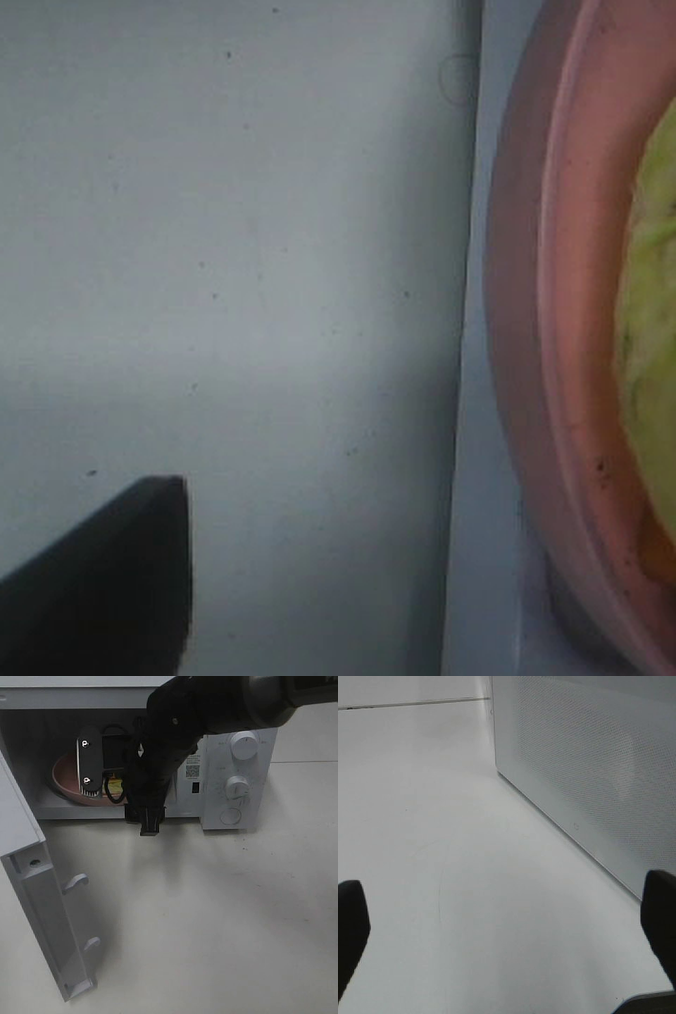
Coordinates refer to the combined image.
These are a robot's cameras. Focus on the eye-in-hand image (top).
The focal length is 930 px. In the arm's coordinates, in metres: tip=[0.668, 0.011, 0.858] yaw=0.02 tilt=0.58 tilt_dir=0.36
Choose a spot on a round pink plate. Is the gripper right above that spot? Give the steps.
Round pink plate: at (570, 263)
Going straight down, the gripper lands at: (191, 355)
Gap right in the image ≈ 0.065 m
Gap up in the image ≈ 0.024 m
Image right, in the arm's axes = (cos(yaw), sin(yaw)) = (cos(0.02), sin(0.02)) = (1.000, 0.020)
Image up, in the arm's axes = (-sin(yaw), cos(yaw)) = (-0.020, 1.000)
Move = gap right × image right + gap up × image up = 0.065 × (1.000, 0.020) + 0.024 × (-0.020, 1.000) = (0.065, 0.025) m
Target = tip + move = (0.668, 0.011) + (0.065, 0.025) = (0.733, 0.036) m
Distance to move = √(0.065² + 0.025²) = 0.070 m
Lined up (within 0.02 m)? 0.070 ≥ 0.02, so no
